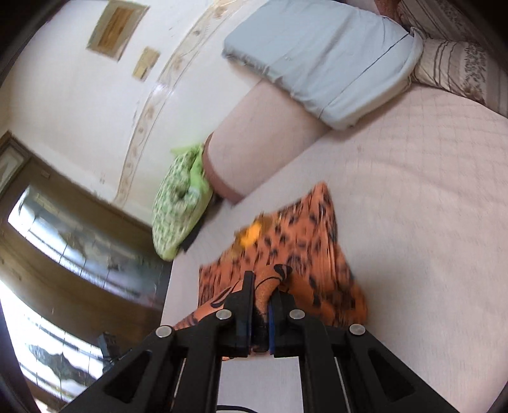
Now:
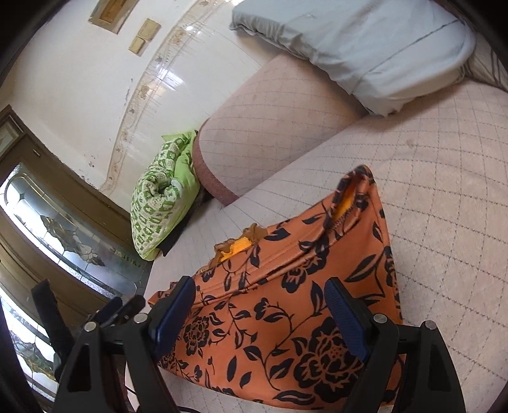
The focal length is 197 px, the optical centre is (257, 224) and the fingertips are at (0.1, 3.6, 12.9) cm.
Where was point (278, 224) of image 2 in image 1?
[277, 210]
